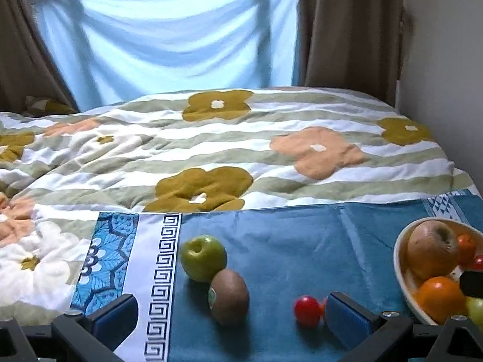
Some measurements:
(1) If the image is rotated 180 degrees, which side of the small red tomato @ (307, 310) does the green apple end up on: left or right?
A) right
B) left
Solution: A
(2) Copying the photo's arrangement of the small red tomato @ (307, 310) and the brown kiwi onto a shelf, which side would the brown kiwi occupy, left or right?
A) right
B) left
Solution: B
